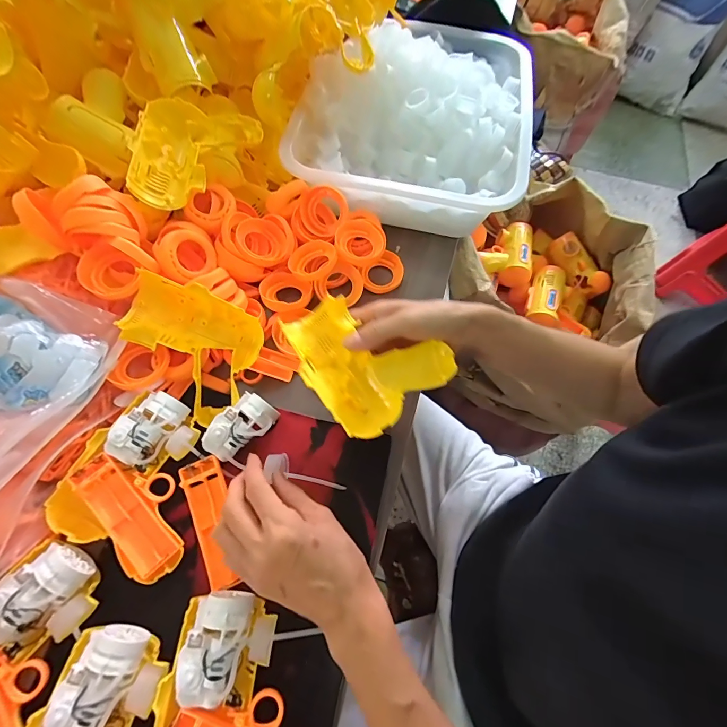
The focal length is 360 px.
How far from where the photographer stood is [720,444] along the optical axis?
0.647 feet

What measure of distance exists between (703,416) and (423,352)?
19.1 cm

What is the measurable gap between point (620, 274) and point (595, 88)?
2.577 feet

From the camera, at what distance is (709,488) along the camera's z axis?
0.627 ft

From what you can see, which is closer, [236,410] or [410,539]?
[236,410]

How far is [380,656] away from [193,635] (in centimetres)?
13.9

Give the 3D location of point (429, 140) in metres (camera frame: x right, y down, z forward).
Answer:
(0.083, -0.283, 0.461)

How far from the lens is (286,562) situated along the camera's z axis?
250 mm

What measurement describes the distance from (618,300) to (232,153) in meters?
0.619

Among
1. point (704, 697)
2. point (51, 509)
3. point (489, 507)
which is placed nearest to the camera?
point (704, 697)

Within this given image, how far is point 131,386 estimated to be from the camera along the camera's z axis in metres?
0.356

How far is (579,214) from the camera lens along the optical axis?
2.308 feet

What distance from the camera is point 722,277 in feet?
4.301

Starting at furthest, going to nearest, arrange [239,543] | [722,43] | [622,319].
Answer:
1. [722,43]
2. [622,319]
3. [239,543]

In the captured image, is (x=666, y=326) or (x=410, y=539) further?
(x=410, y=539)

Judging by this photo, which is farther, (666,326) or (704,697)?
(666,326)

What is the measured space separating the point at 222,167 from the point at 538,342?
1.302 feet

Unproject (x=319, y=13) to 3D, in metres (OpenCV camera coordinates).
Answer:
(-0.048, -0.387, 0.401)

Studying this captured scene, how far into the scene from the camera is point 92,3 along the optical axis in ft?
1.354

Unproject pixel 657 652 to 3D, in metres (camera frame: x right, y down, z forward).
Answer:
(0.141, 0.139, 0.174)

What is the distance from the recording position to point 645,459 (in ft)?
0.765

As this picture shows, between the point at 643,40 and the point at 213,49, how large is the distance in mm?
1984

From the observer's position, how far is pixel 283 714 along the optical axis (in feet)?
0.862
